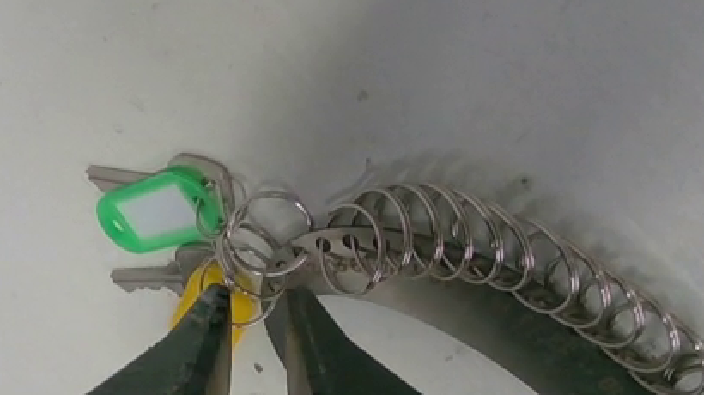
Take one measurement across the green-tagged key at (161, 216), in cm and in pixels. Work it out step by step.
Physical size ≈ 2.2 cm
Edge pixels: (146, 179), (173, 246)
Size in the image = √((173 − 146)² + (246 − 179)²) = 72 px
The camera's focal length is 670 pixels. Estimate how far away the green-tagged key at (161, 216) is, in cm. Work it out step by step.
Distance = focal length × physical size ÷ size in the image = 670 × 2.2 ÷ 72 = 20.5 cm
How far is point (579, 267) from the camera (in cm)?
14.6
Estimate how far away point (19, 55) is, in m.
0.198
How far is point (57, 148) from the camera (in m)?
0.210
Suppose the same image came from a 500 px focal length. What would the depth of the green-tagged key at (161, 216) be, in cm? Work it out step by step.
Distance = focal length × physical size ÷ size in the image = 500 × 2.2 ÷ 72 = 15.3 cm
